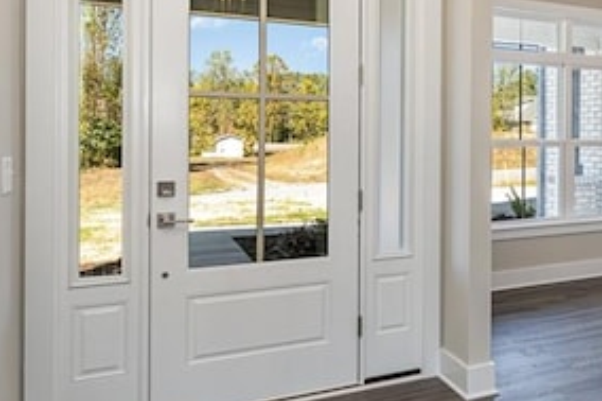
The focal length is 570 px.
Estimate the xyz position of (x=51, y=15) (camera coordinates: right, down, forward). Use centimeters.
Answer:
(-99, -78, 260)

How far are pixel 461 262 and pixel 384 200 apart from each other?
523 mm

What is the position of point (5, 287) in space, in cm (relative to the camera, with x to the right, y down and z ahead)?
(-105, 30, 252)

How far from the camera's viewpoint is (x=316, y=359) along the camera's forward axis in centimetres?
307

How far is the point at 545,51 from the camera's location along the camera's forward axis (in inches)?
188

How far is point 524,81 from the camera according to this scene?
15.9ft

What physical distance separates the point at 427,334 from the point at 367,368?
36cm

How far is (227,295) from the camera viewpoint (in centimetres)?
296

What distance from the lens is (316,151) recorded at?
9.74 ft

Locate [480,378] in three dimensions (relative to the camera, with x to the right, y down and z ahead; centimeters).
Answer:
(94, 91, 295)

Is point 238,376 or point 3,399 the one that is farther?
point 238,376

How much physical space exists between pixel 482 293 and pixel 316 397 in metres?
0.97

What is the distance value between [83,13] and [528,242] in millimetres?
3844

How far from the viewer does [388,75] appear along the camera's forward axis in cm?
301

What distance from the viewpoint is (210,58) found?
9.25 feet

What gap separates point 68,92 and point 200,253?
901mm

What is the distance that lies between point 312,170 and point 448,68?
35.9 inches

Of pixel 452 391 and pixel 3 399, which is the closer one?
pixel 3 399

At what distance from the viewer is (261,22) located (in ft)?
9.31

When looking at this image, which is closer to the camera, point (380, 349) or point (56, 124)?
point (56, 124)

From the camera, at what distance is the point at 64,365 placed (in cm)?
283
